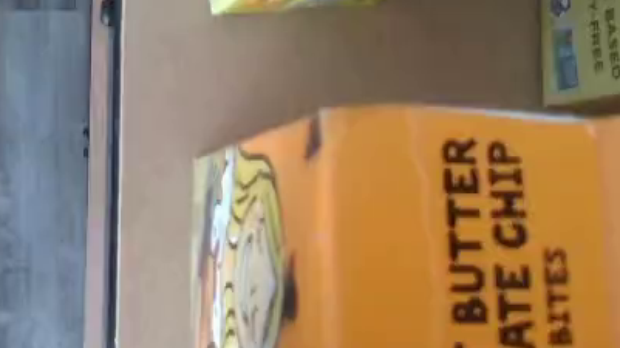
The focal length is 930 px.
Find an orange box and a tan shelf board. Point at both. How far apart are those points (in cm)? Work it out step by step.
Orange box: pixel (442, 254), depth ≈ 11.4 cm
Tan shelf board: pixel (164, 98), depth ≈ 26.6 cm
Gap across the image ≈ 3.7 cm
Depth gap = 26.6 - 11.4 = 15.2 cm
Total distance = √(gap across the image² + depth gap²) = √(3.7² + 15.2²) = 15.6 cm
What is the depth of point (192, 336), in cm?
25.3
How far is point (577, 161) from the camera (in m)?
0.119
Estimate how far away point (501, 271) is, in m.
0.115
